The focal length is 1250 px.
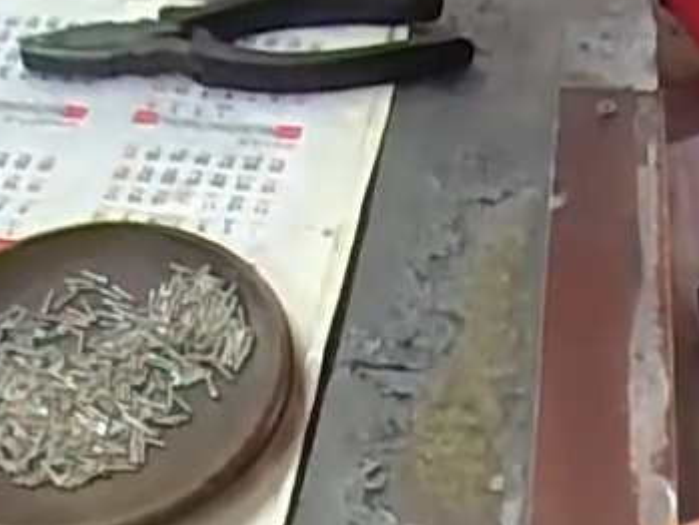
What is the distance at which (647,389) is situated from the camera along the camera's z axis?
14.23 inches

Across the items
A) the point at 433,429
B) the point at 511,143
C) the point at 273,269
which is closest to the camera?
the point at 433,429

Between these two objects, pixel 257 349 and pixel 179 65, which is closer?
pixel 257 349

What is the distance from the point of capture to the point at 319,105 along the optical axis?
1.504ft

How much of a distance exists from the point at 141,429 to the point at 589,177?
0.174 meters

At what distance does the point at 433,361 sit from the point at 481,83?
0.143m

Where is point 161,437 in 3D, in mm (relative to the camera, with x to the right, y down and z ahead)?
(-53, 49, 349)

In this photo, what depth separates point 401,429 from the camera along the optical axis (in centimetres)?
35.7

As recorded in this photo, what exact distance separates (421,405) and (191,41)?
0.600 ft

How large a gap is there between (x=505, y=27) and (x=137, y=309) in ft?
0.664

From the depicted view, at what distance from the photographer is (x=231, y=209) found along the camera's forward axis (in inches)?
16.54

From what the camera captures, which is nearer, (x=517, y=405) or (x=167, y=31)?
(x=517, y=405)

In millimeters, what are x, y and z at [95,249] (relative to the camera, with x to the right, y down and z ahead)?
(-81, -4, 393)

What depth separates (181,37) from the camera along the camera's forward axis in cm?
47.0

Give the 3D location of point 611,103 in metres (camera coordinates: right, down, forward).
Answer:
(0.094, -0.057, 0.450)

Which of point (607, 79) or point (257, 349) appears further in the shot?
point (607, 79)

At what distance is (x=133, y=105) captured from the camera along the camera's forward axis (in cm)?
46.4

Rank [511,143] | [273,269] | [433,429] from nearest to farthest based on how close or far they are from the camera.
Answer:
[433,429], [273,269], [511,143]

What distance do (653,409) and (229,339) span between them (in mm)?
123

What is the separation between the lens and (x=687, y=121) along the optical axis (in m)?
1.634

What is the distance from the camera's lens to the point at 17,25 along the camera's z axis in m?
0.505

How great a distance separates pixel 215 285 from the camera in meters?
0.379

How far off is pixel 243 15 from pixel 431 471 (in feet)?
0.707
